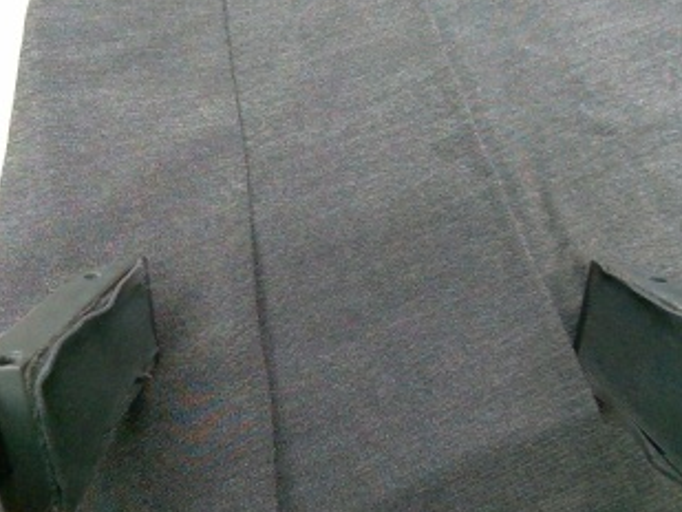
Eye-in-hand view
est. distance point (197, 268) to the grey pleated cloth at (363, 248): 0.037 m.
